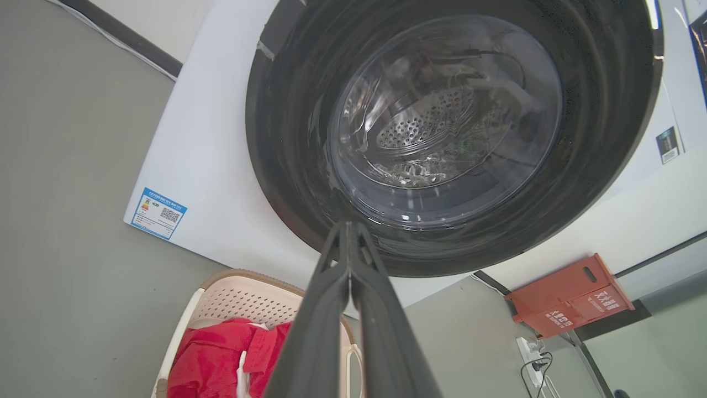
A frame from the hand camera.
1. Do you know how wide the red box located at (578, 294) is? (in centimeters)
About 42.7 centimeters
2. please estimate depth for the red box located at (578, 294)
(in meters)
About 1.164 meters
